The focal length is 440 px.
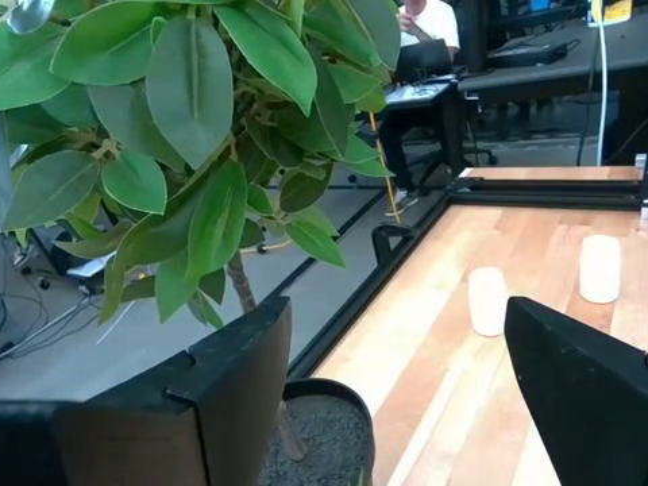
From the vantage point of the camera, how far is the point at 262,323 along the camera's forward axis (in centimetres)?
9.7

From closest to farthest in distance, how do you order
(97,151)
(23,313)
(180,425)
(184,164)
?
(180,425) < (184,164) < (97,151) < (23,313)

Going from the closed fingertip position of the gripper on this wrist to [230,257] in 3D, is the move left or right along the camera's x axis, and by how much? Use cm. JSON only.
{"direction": "left", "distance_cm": 4.9}

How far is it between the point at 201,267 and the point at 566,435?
0.379 ft

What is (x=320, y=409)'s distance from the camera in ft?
1.172

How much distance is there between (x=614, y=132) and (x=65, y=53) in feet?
3.791

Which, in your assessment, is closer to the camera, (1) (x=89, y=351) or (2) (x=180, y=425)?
(2) (x=180, y=425)

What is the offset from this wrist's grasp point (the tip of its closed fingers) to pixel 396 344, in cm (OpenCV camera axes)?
(7.2, 10.4, 41.7)

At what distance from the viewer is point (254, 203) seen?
0.540ft

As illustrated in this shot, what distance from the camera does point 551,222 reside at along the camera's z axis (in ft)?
2.250

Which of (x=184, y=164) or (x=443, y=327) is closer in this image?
(x=184, y=164)

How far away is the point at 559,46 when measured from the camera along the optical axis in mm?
1071

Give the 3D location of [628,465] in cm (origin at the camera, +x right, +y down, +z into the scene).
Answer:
(4.4, 3.2, 5.9)

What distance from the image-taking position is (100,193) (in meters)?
0.161

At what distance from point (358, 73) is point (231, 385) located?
14.5cm

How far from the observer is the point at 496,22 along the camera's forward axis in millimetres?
1184

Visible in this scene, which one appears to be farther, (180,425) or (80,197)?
(80,197)

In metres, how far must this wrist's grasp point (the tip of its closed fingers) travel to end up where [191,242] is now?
0.074

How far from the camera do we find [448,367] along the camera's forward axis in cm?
46.9

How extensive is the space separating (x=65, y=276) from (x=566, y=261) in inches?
154.68

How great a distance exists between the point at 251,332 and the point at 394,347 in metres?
0.454

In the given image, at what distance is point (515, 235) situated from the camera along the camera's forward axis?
2.224 ft

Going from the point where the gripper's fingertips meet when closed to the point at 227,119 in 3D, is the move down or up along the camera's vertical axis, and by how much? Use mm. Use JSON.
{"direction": "up", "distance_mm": 54}

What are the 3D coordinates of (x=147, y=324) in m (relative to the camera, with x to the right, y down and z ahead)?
(-1.083, 0.505, 2.748)

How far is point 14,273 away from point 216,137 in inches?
190.41

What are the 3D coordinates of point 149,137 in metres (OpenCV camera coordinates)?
(-0.050, -0.030, 0.128)

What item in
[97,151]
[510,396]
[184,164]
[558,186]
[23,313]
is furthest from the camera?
[23,313]
